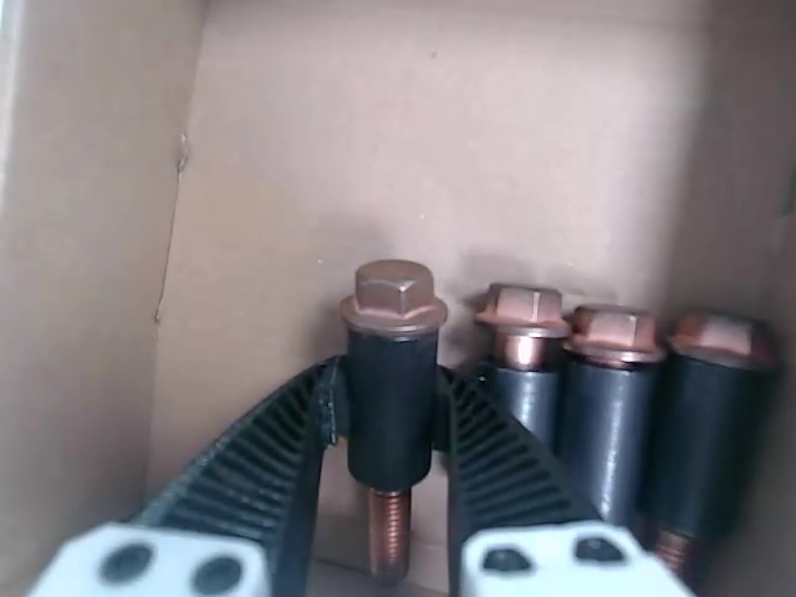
<question>Imagine someone sliding the black sleeve at pixel column 389, row 429 over to the cardboard box at pixel column 101, row 249. Right or left, in the image?
1: right 2: left</question>
<answer>2</answer>
<question>The gripper's maximum opening is 4 cm. Is the black sleeve at pixel column 389, row 429 too wide to go between the fingers?
1: Yes 2: No</question>
<answer>2</answer>
<question>For the cardboard box at pixel column 101, row 249, the stationary target, which direction must the copper bolt at pixel column 392, row 295 be moved horizontally in the image?
1: left 2: right</question>
<answer>1</answer>
<question>Vertically in the frame, which direction is the copper bolt at pixel column 392, row 295 from the black sleeve at pixel column 389, row 429: down or up?
1: up 2: down</question>
<answer>1</answer>
<question>On screen, must the black sleeve at pixel column 389, row 429 move down or up to reach the cardboard box at pixel column 101, row 249?
1: up 2: down</question>
<answer>1</answer>
